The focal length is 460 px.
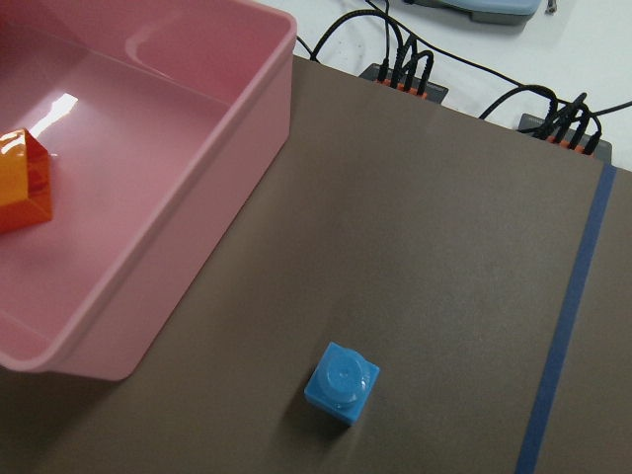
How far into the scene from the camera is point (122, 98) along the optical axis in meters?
0.383

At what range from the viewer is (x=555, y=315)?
0.981ft

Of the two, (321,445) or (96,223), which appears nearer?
(321,445)

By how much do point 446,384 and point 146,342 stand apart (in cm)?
18.6

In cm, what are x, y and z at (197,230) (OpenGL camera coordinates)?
(-7.3, 0.3, -27.6)

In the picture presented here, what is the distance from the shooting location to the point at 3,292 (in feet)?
1.010

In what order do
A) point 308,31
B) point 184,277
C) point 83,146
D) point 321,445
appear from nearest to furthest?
point 321,445
point 184,277
point 83,146
point 308,31

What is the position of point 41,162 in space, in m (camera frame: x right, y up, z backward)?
(-0.209, 0.056, -0.347)

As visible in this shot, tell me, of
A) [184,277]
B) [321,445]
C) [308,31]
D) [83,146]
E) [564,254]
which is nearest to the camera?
[321,445]

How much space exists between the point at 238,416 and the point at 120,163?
21.1 cm

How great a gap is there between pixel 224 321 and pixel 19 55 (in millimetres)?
317

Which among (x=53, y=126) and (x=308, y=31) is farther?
(x=308, y=31)

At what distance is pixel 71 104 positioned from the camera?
0.380 m

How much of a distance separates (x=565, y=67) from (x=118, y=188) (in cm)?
51.2

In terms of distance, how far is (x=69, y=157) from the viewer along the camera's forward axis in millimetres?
357

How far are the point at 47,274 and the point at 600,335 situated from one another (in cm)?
37.0

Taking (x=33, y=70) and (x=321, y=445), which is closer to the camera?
(x=321, y=445)

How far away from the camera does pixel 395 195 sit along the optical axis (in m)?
0.341

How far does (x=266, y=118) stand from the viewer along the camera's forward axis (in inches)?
11.70

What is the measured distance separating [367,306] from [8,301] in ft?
0.789

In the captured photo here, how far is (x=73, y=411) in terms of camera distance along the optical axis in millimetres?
275

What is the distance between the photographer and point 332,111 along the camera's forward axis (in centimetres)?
37.8

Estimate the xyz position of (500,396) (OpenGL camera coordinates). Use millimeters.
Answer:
(111, -98, -277)
